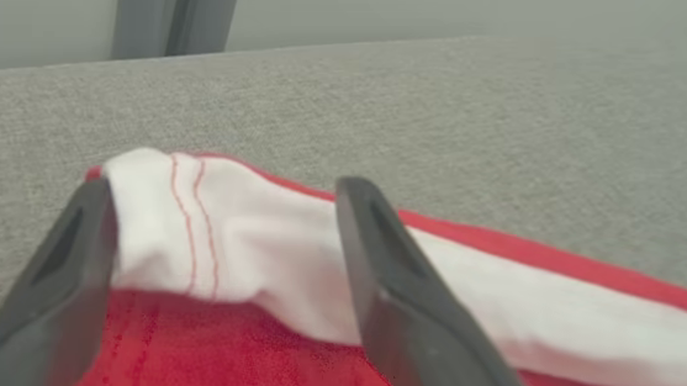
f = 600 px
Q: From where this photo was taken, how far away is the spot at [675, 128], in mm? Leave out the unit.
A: 301
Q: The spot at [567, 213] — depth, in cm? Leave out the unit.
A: 21.6
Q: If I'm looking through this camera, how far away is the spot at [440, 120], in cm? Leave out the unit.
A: 23.1
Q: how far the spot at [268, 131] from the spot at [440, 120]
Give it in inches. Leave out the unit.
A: 2.9
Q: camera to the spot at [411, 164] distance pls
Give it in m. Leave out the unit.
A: 0.204
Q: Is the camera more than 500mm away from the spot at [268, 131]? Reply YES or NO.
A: NO
